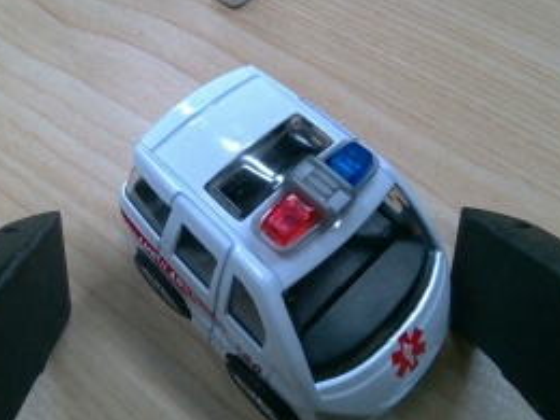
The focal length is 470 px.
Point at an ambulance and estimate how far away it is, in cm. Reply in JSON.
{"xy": [281, 255], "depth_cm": 6.5}
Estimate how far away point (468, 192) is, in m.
0.11
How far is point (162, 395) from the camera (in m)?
0.09
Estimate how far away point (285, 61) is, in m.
0.13
